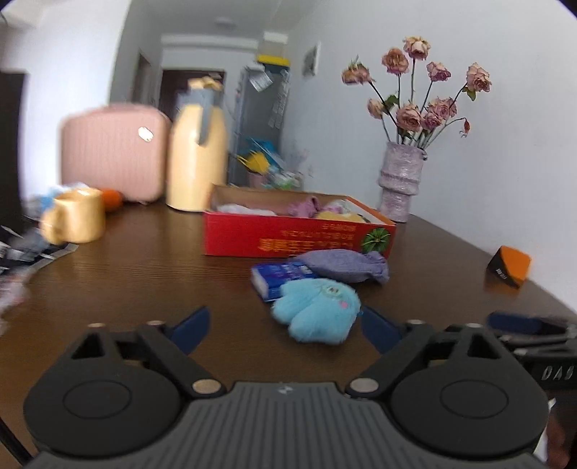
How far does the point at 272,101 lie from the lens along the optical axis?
2944mm

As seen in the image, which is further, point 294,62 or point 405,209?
point 294,62

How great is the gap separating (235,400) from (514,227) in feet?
2.688

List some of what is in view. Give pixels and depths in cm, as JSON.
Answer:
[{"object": "soft lilac knitted pouch", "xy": [346, 265], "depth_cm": 34.9}, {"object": "dark brown wooden table", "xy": [144, 274], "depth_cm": 32.4}, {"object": "yellow mug", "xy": [76, 220], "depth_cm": 35.3}, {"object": "blue rectangular packet", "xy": [280, 276], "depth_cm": 32.3}, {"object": "cream-yellow jug", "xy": [197, 152], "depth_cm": 55.6}, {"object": "fluffy light-blue plush toy", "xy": [317, 312], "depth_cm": 25.5}]

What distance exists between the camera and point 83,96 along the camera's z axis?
1.890 m

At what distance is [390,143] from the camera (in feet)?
2.453

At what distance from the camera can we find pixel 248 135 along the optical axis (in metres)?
3.071

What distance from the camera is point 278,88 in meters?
2.882

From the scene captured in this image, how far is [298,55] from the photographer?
2.576 meters

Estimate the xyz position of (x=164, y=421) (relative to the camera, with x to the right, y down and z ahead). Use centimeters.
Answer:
(-2.5, 3.7, 4.2)

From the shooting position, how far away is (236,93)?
4229 millimetres

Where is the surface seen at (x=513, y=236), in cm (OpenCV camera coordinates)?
(63.2, -1.2, 55.5)

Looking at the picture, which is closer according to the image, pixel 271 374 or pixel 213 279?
pixel 271 374

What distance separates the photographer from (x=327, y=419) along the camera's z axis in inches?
1.80

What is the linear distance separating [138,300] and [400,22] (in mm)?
1517

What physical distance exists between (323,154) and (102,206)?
1.721m

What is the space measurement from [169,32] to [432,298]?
4926mm
